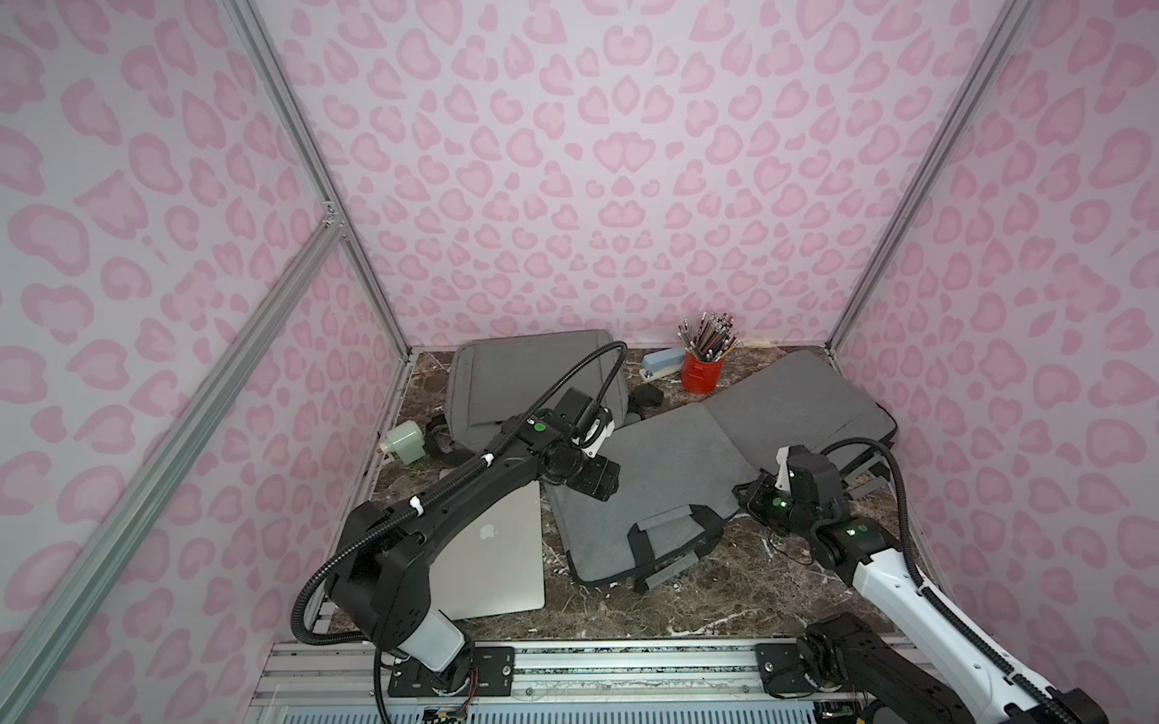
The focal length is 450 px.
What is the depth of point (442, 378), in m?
1.177
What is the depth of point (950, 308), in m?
0.884
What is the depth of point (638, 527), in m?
0.839
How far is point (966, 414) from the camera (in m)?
0.852
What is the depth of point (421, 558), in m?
0.426
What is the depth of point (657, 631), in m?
0.792
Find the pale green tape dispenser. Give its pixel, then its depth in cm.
(405, 440), 96.1 cm
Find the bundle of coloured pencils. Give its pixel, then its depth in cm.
(714, 338), 104.5 cm
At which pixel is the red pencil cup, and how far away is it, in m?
(699, 377), 1.084 m
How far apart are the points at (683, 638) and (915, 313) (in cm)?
82.4
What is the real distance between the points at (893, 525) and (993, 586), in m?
0.170
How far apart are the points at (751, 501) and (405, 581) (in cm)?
52.4
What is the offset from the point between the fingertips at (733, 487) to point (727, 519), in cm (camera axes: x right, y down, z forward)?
-2.0, 5.3, -2.6
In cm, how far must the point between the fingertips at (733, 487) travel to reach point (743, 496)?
9.6
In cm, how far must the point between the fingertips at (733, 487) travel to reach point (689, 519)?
10.1
